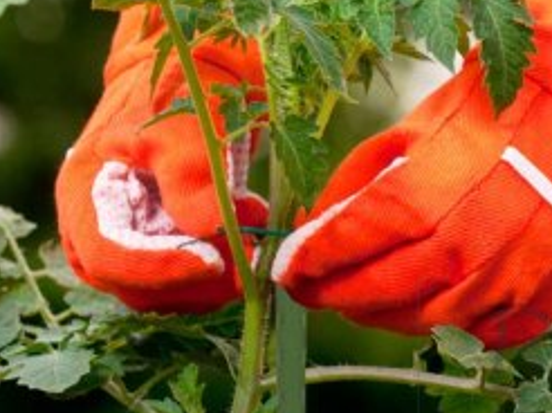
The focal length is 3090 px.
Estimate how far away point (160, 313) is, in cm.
153.3
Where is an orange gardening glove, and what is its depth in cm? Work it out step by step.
Position in the image: (155, 178)
Edges: (149, 310), (158, 12)
Size in pixels = √((158 − 149)² + (310 − 12)²) = 298 px
Actual size ≈ 14.9 cm
Depth = focal length × actual size / size in pixels = 3090 × 14.9 / 298 = 154.5 cm
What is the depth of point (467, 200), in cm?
147.0
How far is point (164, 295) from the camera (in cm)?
150.7
